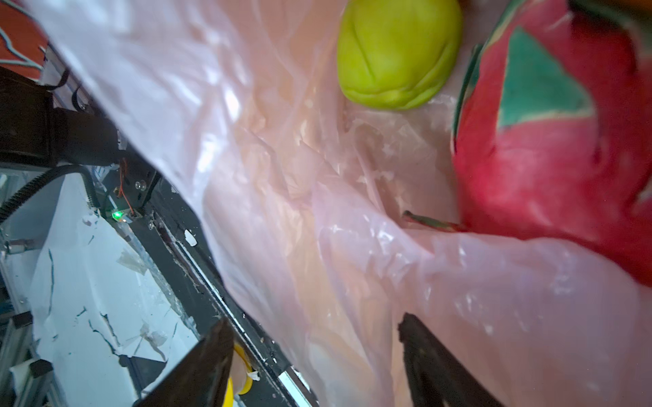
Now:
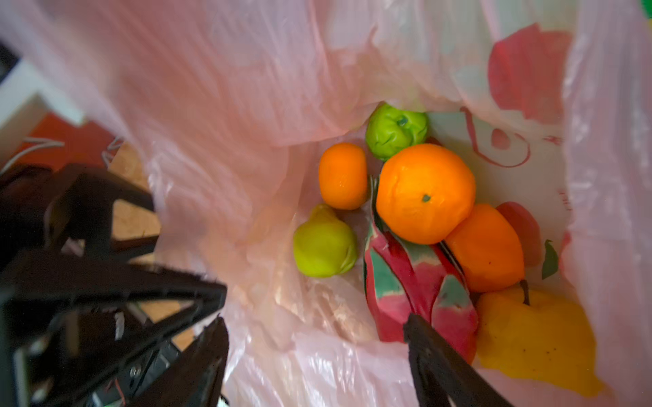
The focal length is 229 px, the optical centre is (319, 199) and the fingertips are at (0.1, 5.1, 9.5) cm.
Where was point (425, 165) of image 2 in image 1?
out of view
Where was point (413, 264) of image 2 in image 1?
[640, 55]
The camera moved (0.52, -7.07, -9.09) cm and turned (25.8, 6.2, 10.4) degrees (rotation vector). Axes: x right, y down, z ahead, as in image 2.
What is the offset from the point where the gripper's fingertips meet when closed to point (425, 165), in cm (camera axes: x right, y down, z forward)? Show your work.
In image 1: out of view, so can't triangulate
Estimated depth ~ 17.8 cm
Right of the camera ~ 8.3 cm
Down from the camera ~ -2.5 cm
From the fingertips = (right, down, depth) - fingertips = (8.3, -2.5, 17.8) - (0.1, 5.1, 9.5) = (8.2, -7.6, 8.3) cm
Would the fingertips close on that exact spot? no
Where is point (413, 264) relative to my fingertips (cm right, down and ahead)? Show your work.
In image 1: (640, 55)
Lens distortion: small
Without the rotation = (640, 55) rotated by (-25.8, -6.2, -10.4) degrees = (518, 144)
Parallax in y = 144 - 264 = -120 px
Pixels from centre = 144 - 199 = -55 px
Depth = (focal length * move down - pixels from centre * move ahead) / parallax = (229 * (-7.07) - (-55) * (-9.09)) / (-120) = (-1619.03 - 499.95) / (-120) = -2118.98 / (-120) = 17.7 cm
Right of the camera ~ 7.3 cm
Down from the camera ~ 4.7 cm
From the fingertips = (right, down, depth) - fingertips = (7.3, 4.7, 17.7) - (0.1, 5.1, 9.5) = (7.2, -0.4, 8.2) cm
Would the fingertips close on that exact spot? no
